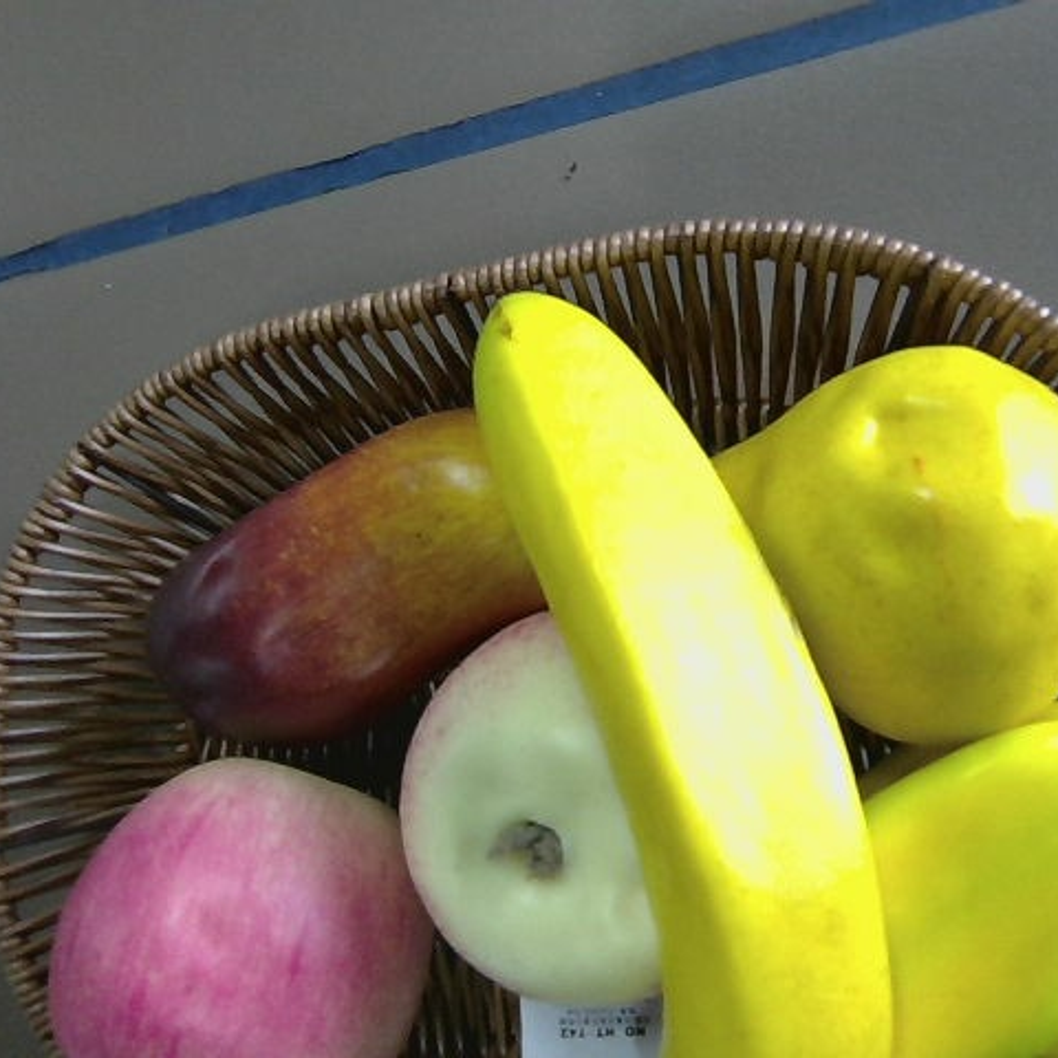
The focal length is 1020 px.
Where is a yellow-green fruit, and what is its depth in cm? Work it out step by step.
Position in the image: (920, 501)
Endpoints: (860, 366), (1033, 713)
Size in pixels = √((1033 - 860)² + (713 - 366)²) = 388 px
Physical size ≈ 7.0 cm
Depth = focal length · physical size / size in pixels = 1020 · 7.0 / 388 = 18.4 cm
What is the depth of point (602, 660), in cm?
17.2
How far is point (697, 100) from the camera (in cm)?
26.6
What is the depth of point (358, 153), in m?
0.291
